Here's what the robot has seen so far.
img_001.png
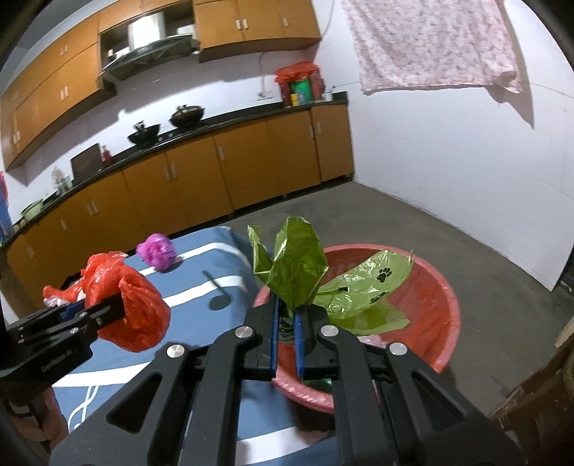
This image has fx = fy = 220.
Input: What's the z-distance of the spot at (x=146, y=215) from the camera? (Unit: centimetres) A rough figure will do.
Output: 149 centimeters
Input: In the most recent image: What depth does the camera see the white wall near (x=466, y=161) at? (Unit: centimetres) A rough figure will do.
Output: 88 centimeters
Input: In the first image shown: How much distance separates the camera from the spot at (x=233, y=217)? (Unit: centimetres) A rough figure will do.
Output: 182 centimeters
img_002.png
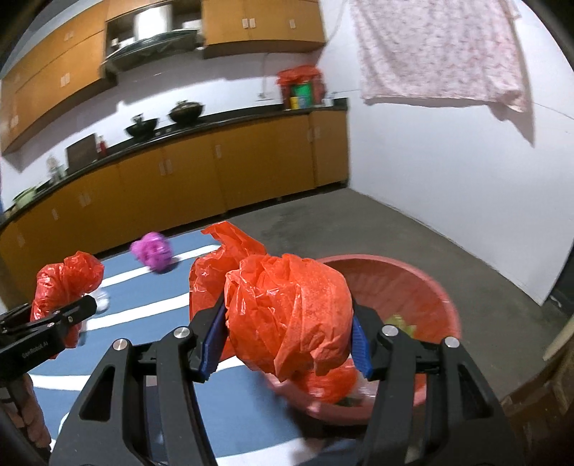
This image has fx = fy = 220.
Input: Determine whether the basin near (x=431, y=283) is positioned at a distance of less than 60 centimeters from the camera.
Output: yep
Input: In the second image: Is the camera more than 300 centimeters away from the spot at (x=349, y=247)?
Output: nope
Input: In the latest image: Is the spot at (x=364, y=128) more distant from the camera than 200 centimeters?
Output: nope
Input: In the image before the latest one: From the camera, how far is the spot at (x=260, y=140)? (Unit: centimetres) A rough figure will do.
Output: 158 centimeters
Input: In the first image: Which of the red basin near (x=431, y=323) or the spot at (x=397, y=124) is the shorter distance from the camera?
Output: the red basin near (x=431, y=323)
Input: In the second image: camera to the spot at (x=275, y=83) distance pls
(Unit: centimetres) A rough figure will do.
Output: 187 centimeters
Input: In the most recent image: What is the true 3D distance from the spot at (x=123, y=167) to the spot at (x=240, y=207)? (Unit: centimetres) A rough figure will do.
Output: 104 centimeters
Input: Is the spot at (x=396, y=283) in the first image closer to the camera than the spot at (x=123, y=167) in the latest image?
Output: yep
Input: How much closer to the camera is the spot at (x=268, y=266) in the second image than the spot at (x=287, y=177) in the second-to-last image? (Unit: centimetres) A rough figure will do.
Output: 170 centimeters
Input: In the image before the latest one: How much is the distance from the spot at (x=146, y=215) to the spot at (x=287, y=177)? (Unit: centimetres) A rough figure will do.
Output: 120 centimeters
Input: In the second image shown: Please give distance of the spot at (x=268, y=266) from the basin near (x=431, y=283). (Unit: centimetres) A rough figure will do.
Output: 30 centimeters
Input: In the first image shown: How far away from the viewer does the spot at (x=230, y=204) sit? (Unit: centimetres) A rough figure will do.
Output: 173 centimeters
